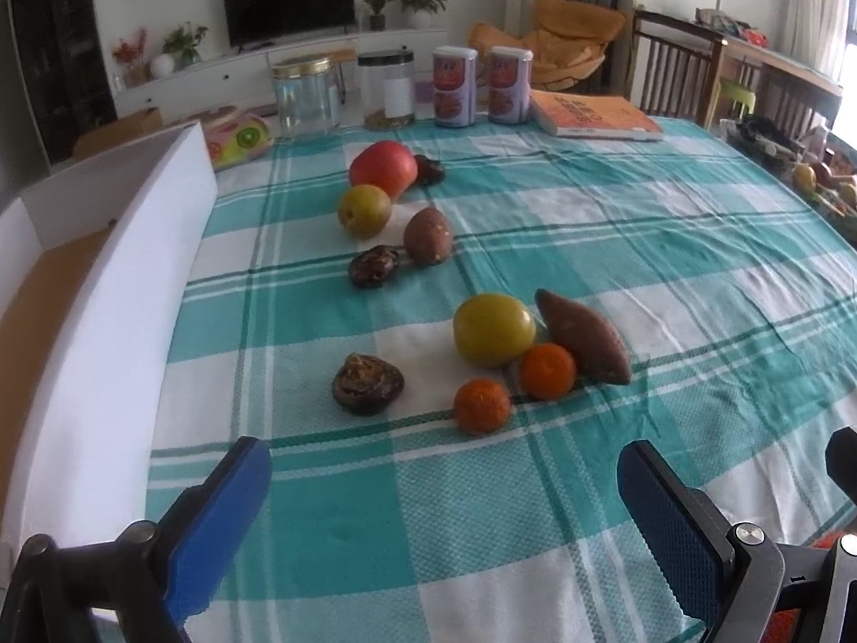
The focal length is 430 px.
- If the image is rotated 180 degrees, which side of the wrinkled dark fruit near (364,386) does the smooth yellow-green fruit near (494,326) end up on: right or left?
A) left
B) right
- A
- If image x increased to the left instead, would the x of the smooth yellow-green fruit near (494,326) minus the x of the wrinkled dark fruit near (364,386) be positive or negative?
A) positive
B) negative
- B
- If the image were displayed upside down on a monitor, which of the red apple or the smooth yellow-green fruit near (494,326) would a viewer see further down the screen?
A) the smooth yellow-green fruit
B) the red apple
- B
- If the camera's view of one object were obstructed by the other after lining them up, which would be doing the obstructing, the smooth yellow-green fruit near (494,326) or the red apple?
A) the smooth yellow-green fruit
B) the red apple
- A
